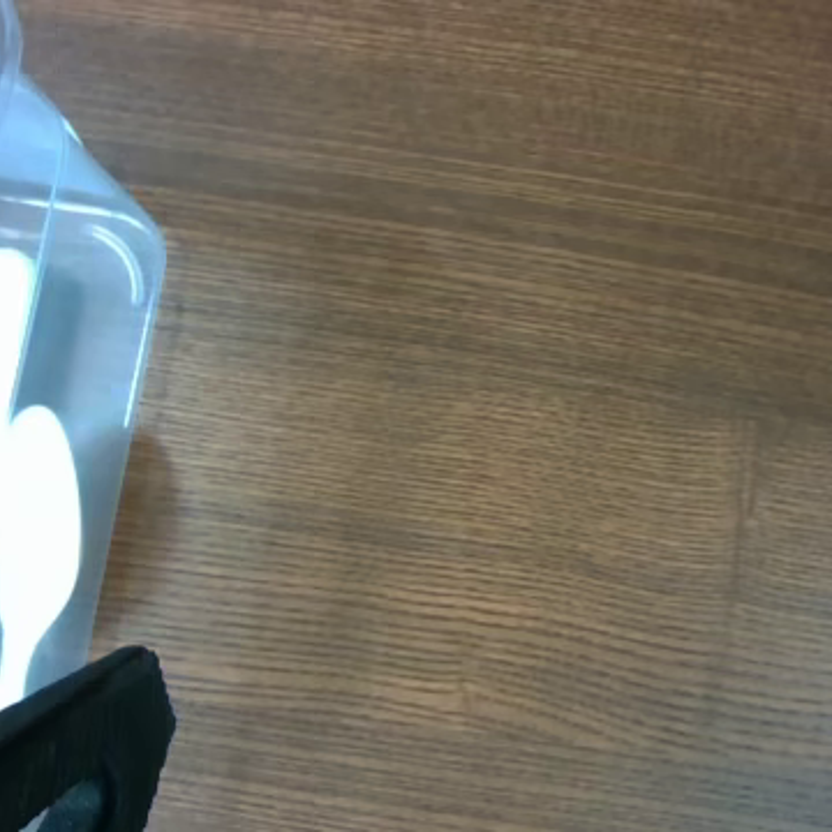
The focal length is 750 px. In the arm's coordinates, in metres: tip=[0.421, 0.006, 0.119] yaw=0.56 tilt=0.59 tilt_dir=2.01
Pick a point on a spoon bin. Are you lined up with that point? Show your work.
Spoon bin: pixel (52, 347)
Where the gripper would land: (495, 599)
Gap right in the picture ≈ -0.134 m
Gap up in the picture ≈ 0.072 m
Picture right, in the arm's axes = (cos(yaw), sin(yaw)) = (cos(0.56), sin(0.56)) = (0.847, 0.531)
Picture up, in the arm's axes = (-sin(yaw), cos(yaw)) = (-0.531, 0.847)
Move = gap right × picture right + gap up × picture up = -0.134 × (0.847, 0.531) + 0.072 × (-0.531, 0.847) = (-0.152, -0.010) m
Target = tip + move = (0.421, 0.006) + (-0.152, -0.010) = (0.269, -0.004) m
Distance to move = √((-0.152)² + (-0.010)²) = 0.152 m
Lined up (within 0.02 m)? 0.152 ≥ 0.02, so no
